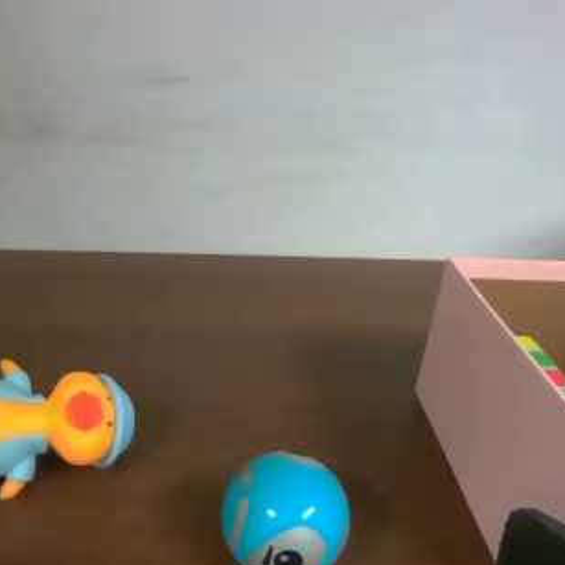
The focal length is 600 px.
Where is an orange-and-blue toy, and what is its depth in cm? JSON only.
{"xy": [4, 422], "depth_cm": 31.2}
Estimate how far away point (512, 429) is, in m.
0.290
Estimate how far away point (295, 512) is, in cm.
25.6
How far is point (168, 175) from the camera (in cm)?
58.5
